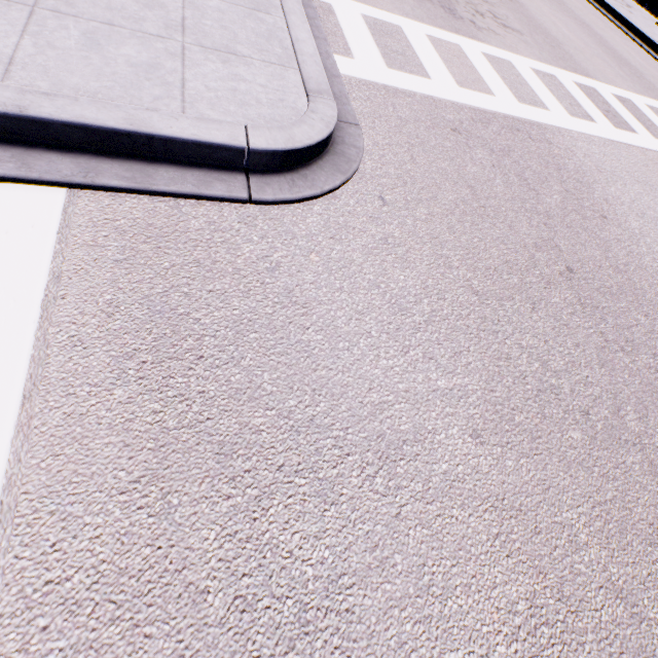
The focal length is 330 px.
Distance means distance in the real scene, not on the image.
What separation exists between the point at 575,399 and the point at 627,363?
1042 millimetres

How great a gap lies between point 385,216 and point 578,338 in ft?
7.79

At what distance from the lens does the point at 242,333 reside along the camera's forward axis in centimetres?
236

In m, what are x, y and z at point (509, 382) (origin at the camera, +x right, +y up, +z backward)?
(1.57, -0.47, -2.86)

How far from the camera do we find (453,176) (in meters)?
4.24

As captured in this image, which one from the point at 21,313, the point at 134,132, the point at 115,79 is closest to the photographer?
the point at 21,313

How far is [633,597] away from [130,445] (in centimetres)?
345

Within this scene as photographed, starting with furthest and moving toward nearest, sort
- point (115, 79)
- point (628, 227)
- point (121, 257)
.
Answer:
point (628, 227) → point (115, 79) → point (121, 257)

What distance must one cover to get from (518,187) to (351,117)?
2.52m

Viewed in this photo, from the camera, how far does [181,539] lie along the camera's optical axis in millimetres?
1716

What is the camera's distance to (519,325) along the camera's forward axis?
3.25 metres

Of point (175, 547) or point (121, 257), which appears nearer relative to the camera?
point (175, 547)

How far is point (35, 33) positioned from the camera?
2846 millimetres

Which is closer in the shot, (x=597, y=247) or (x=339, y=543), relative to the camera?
(x=339, y=543)

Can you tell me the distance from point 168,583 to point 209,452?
619 millimetres

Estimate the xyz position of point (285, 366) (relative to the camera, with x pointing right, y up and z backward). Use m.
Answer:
(-0.31, -0.27, -2.34)

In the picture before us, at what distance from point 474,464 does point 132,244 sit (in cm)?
300

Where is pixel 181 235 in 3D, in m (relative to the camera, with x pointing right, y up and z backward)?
(-1.17, 0.74, -2.61)

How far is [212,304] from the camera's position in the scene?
7.88ft

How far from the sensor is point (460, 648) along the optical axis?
6.03 ft

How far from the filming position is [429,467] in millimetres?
2287

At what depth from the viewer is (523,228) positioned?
13.5 feet

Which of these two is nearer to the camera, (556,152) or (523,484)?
(523,484)
